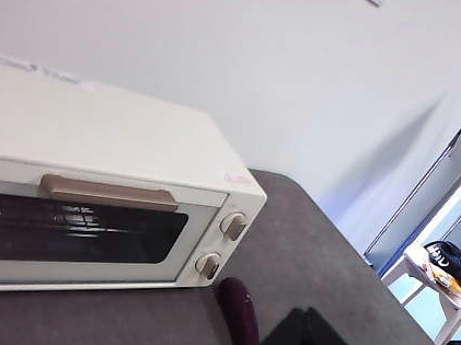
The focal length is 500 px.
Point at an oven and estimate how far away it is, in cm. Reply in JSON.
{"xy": [88, 179], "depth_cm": 48.6}
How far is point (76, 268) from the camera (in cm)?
57.3
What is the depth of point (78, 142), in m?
0.500
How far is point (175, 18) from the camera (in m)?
0.841
